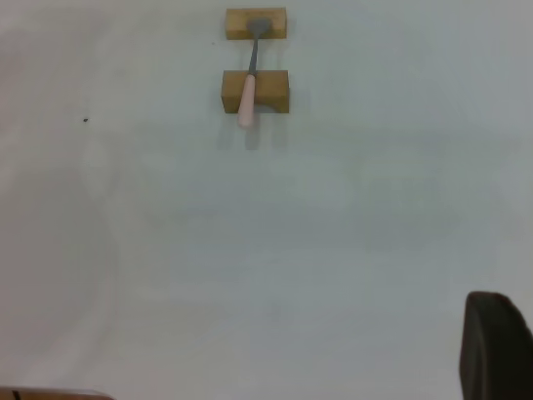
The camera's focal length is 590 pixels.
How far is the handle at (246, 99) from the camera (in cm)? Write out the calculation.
Physical size ≈ 4.9 cm
Edges: (245, 127), (248, 74)
Size in pixels = √((248 − 245)² + (127 − 74)²) = 53 px
Distance = focal length × physical size / size in pixels = 590 × 4.9 / 53 = 54.5 cm
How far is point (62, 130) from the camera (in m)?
0.549
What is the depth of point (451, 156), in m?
0.528
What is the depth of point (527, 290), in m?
0.469
